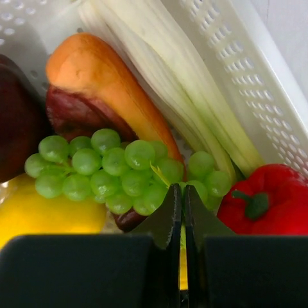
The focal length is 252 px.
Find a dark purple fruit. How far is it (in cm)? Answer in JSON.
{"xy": [4, 115], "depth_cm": 15.6}
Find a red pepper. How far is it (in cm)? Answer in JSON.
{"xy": [280, 206], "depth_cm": 15.2}
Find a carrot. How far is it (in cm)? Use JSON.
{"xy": [99, 77], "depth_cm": 15.0}
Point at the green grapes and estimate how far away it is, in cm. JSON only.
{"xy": [106, 170], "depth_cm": 16.0}
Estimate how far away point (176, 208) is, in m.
0.103
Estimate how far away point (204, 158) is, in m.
0.176
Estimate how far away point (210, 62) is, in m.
0.195
